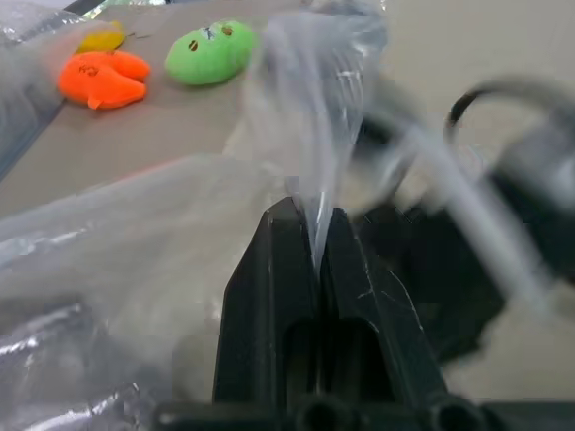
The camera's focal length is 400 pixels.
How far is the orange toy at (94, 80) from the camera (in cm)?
41.9
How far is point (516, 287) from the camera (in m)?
0.12
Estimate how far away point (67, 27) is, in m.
0.43
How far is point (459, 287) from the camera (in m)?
0.12
